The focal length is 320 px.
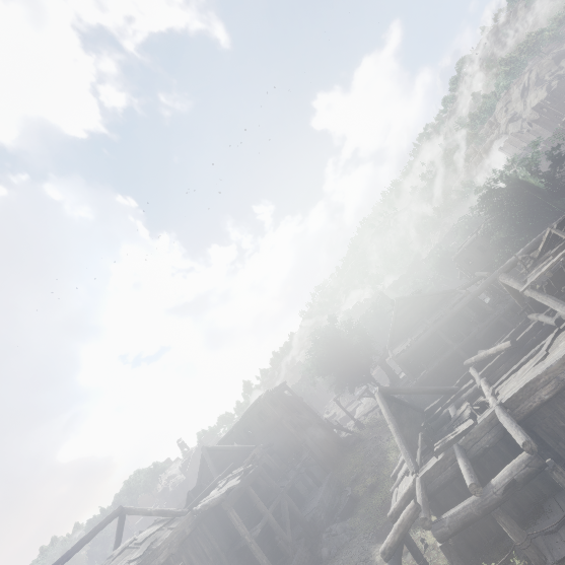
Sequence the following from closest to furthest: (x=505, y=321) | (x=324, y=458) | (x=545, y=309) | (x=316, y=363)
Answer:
1. (x=545, y=309)
2. (x=505, y=321)
3. (x=324, y=458)
4. (x=316, y=363)

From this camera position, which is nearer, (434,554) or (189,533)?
(434,554)

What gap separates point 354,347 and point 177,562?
32081 millimetres

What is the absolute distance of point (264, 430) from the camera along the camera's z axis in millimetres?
33077

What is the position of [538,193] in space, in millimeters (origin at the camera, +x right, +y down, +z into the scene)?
(23204, -8124, 29915)

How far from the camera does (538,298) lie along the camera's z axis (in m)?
14.7

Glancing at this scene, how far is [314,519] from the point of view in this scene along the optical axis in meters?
22.4

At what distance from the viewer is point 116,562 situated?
16.5 metres

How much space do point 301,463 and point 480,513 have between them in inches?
709

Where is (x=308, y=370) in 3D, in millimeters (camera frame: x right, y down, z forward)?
(3323, 11227, 41804)

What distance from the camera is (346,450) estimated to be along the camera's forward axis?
35630 millimetres

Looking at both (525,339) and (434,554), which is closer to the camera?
(434,554)

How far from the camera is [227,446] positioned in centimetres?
2901

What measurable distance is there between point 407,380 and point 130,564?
2479cm

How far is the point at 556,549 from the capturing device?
10.5 metres

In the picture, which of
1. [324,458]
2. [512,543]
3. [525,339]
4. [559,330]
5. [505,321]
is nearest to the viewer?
[512,543]

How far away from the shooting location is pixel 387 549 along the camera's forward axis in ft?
41.2

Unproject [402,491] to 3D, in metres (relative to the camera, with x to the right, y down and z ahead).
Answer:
(5.55, 9.71, 15.55)

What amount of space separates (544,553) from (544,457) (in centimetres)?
294

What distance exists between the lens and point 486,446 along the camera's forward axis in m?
13.0

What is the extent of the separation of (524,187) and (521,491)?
28271 millimetres

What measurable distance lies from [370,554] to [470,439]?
946cm

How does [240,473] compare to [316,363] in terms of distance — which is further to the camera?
[316,363]
